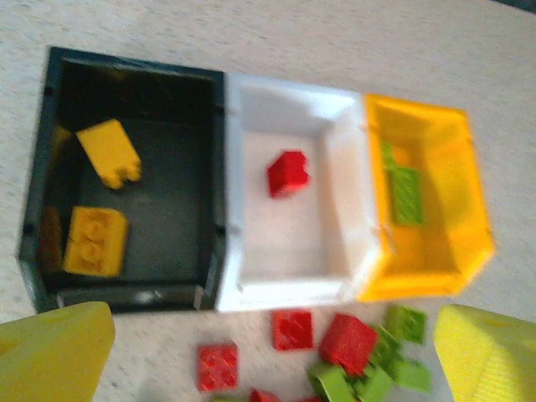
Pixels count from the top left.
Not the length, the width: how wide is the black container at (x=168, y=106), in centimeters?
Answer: Something like 11.8 centimeters.
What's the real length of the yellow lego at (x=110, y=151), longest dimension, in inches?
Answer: Maybe 1.9 inches.
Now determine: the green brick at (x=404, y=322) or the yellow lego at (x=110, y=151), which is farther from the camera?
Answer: That would be the green brick.
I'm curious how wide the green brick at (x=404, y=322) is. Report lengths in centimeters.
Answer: Close to 3.8 centimeters.
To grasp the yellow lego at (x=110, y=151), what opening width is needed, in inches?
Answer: The yellow lego at (x=110, y=151): about 1.3 inches.
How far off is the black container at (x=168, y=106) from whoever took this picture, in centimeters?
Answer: Its depth is about 27.7 centimeters.
